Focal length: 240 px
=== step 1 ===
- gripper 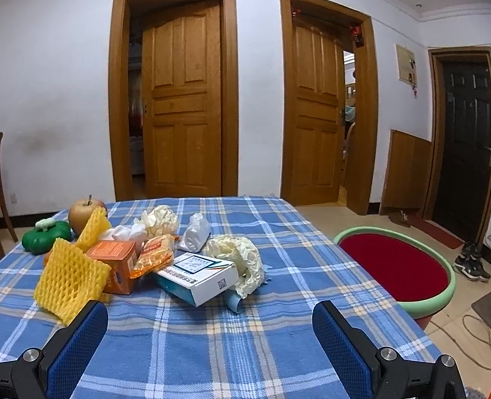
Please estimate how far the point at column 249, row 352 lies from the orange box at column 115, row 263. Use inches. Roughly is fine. 6 inches.
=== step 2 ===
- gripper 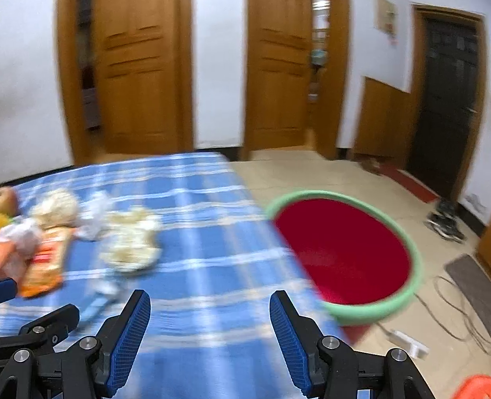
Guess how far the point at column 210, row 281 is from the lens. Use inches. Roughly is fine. 8 inches.
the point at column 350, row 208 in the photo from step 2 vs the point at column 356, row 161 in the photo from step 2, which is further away The point at column 356, row 161 in the photo from step 2.
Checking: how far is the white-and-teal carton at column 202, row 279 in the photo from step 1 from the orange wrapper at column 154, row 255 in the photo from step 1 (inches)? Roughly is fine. 3 inches.
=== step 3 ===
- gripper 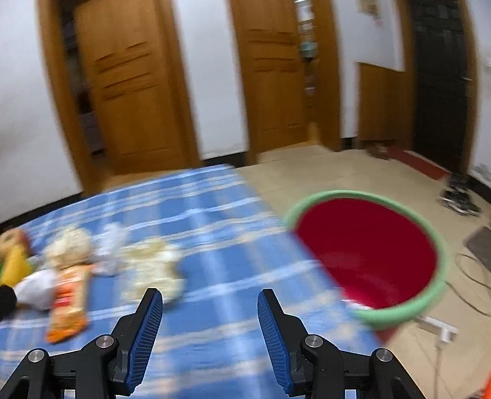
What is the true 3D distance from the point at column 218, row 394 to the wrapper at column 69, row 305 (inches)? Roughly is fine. 7 inches.
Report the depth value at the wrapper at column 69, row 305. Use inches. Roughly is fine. 7 inches.
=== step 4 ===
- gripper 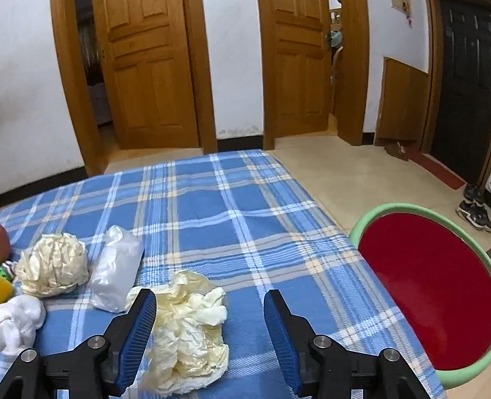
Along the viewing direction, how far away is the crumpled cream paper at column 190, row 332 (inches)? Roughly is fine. 4 inches.
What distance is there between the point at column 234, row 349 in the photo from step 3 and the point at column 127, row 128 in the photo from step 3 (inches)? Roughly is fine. 83 inches.
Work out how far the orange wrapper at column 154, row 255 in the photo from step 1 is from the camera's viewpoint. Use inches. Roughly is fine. 9 inches.
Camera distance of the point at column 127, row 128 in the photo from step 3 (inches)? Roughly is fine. 74 inches.
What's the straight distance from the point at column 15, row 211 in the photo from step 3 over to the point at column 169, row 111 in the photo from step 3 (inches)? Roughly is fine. 62 inches.
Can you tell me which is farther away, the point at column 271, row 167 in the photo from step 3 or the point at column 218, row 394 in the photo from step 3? The point at column 271, row 167 in the photo from step 3.
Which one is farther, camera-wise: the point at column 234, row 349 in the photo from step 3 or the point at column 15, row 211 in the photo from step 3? The point at column 15, row 211 in the photo from step 3.
